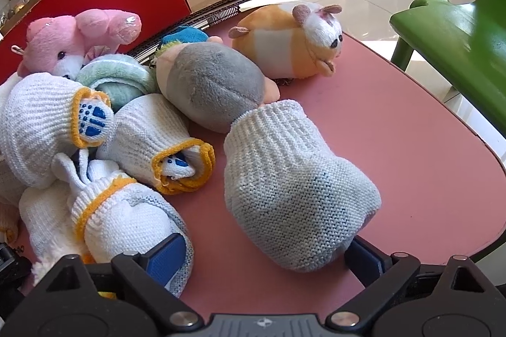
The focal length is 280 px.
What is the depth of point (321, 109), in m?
0.210
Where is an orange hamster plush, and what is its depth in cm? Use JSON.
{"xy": [291, 40], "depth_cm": 18.7}
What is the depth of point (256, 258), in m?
0.162
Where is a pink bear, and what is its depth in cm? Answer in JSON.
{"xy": [63, 43], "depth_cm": 14.9}
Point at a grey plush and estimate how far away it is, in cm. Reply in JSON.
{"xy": [213, 84], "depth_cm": 16.2}
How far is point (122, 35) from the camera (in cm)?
18.0
